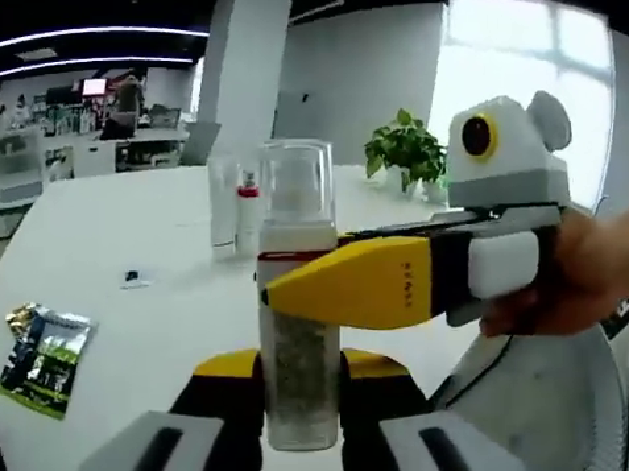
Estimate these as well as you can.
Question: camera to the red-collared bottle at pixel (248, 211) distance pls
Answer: about 17.9 inches

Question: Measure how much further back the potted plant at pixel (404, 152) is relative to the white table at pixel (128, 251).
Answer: about 22.9 inches

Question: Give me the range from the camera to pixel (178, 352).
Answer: about 10.8 inches

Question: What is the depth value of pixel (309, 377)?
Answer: about 3.6 inches

